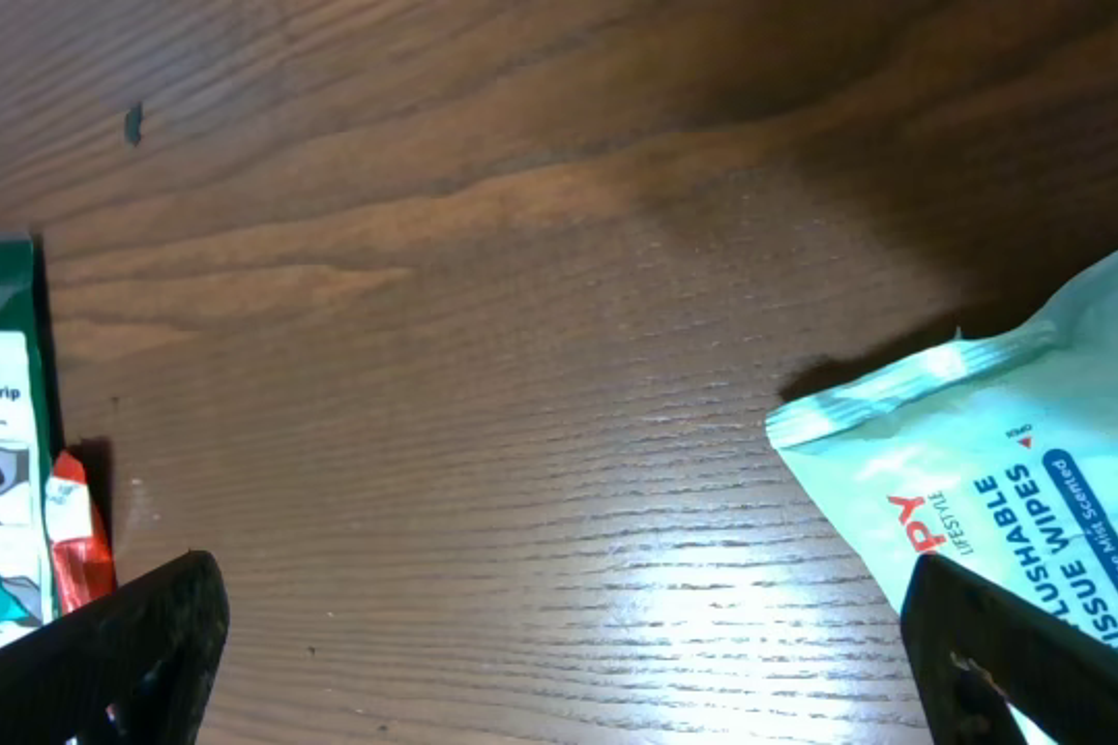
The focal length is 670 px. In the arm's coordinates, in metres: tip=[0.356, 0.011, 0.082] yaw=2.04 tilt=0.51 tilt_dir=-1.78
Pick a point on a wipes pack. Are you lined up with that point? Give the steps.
Wipes pack: pixel (1015, 454)
Where the gripper would land: (700, 462)
Error right in the picture ≈ 0.068 m
Error up in the picture ≈ 0.014 m
Picture right, in the arm's axes = (cos(yaw), sin(yaw)) = (cos(2.04), sin(2.04)) = (-0.452, 0.892)
Picture up, in the arm's axes = (-sin(yaw), cos(yaw)) = (-0.892, -0.452)
Move = error right * picture right + error up * picture up = 0.068 * (-0.452, 0.892) + 0.014 * (-0.892, -0.452) = (-0.043, 0.054) m
Target = tip + move = (0.356, 0.011) + (-0.043, 0.054) = (0.313, 0.065) m
Distance to move = sqrt((-0.043)^2 + 0.054^2) = 0.069 m
Lined up (within 0.02 m)? 0.069 >= 0.02, so no
